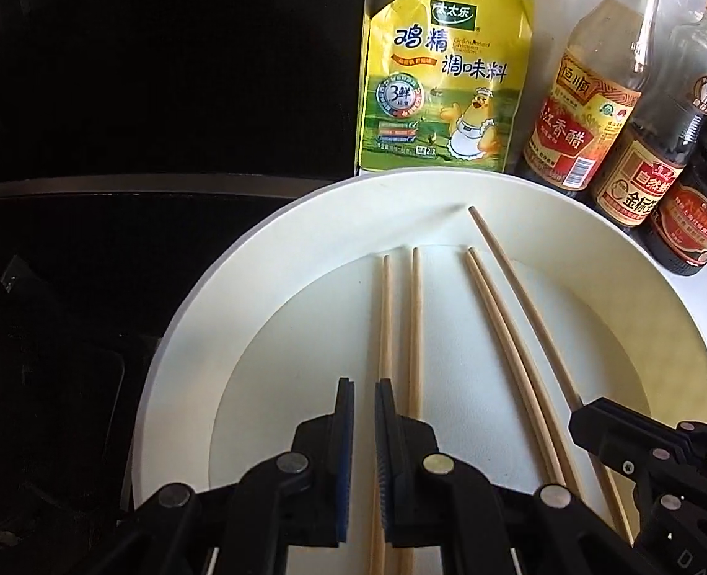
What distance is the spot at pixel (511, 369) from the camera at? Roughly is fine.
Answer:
8 in.
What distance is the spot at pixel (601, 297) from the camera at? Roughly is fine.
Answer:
8 in.
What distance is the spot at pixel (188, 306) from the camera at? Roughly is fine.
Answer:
6 in.
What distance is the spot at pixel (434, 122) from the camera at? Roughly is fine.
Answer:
11 in.
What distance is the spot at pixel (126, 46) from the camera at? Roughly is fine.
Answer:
7 in.
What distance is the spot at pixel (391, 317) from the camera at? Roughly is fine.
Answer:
8 in.
